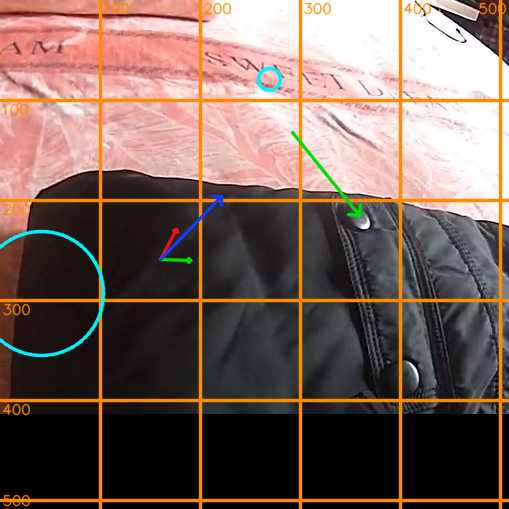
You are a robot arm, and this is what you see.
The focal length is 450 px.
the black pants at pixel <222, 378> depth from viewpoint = 17.4 cm
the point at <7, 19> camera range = 55.4 cm
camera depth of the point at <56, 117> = 39.9 cm
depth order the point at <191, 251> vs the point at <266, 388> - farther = the point at <191, 251>
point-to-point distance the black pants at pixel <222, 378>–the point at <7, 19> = 62.0 cm
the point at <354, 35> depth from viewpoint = 79.0 cm
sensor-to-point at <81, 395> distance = 16.2 cm
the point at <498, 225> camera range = 30.7 cm
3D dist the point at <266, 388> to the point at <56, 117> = 33.7 cm
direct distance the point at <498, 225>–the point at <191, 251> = 23.6 cm
